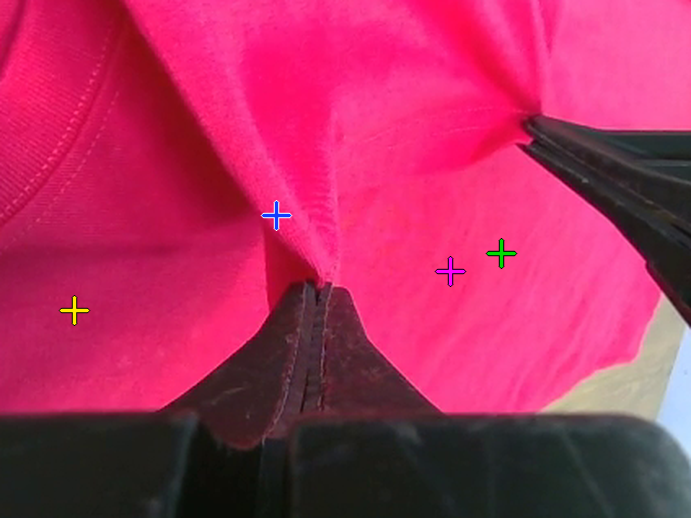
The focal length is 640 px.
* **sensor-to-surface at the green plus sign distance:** 318 mm
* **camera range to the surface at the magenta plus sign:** 284 mm
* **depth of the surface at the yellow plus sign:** 149 mm
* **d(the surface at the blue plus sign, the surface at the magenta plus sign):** 147 mm
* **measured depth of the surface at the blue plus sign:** 152 mm
